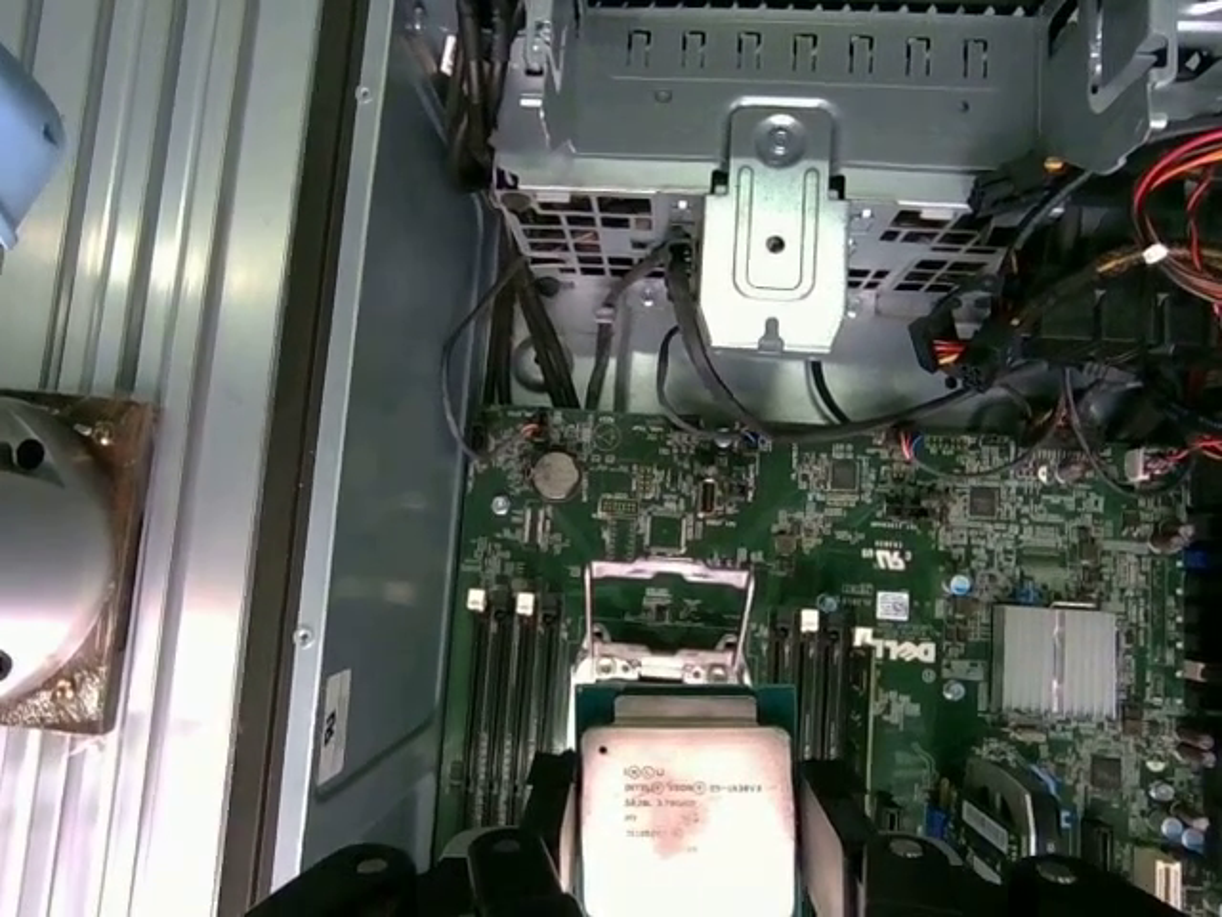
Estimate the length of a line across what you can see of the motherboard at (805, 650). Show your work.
Actual size ~ 30.2 cm
Endpoints: (451, 620), (1180, 682)
Apparent size = sqrt((1180 - 451)**2 + (682 - 620)**2) = 732 px
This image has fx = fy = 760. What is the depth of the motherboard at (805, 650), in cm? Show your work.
Depth = focal length * actual size / apparent size = 760 * 30.2 / 732 = 31.4 cm
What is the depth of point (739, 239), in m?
0.251
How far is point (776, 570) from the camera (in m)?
0.320
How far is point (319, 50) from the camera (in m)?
0.194
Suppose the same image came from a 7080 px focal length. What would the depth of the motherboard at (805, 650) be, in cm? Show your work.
Depth = focal length * actual size / apparent size = 7080 * 30.2 / 732 = 292.1 cm
